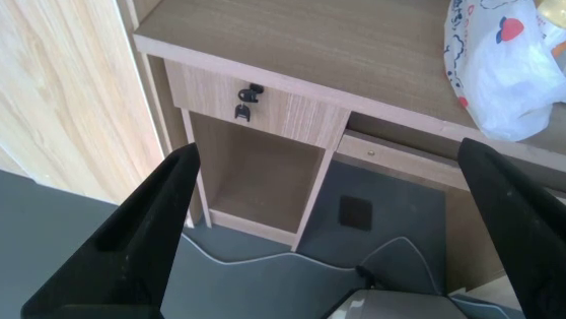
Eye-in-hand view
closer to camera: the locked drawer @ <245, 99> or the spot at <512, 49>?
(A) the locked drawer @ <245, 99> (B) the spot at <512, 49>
B
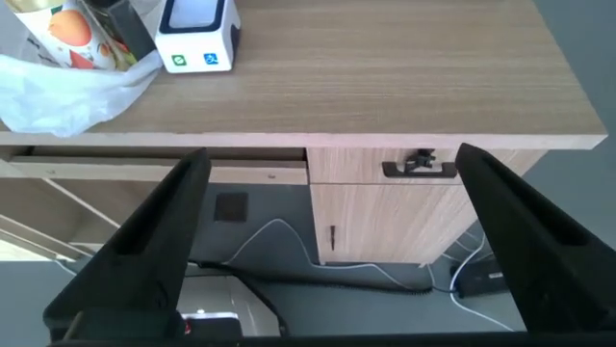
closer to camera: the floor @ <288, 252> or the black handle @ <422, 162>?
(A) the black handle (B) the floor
A
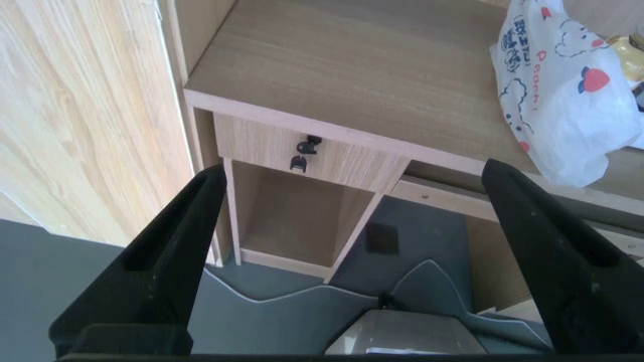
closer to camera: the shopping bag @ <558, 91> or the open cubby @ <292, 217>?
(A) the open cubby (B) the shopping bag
B
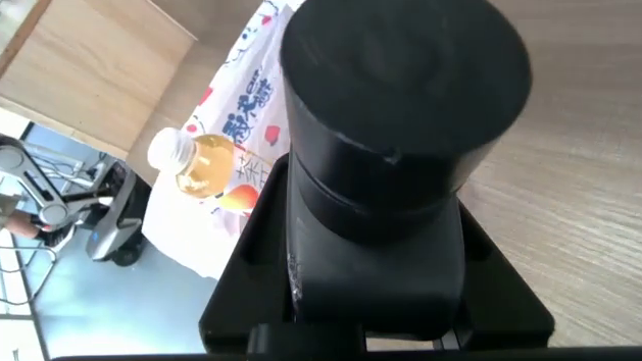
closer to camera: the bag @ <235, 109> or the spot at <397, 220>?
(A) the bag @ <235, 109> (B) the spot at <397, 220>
B
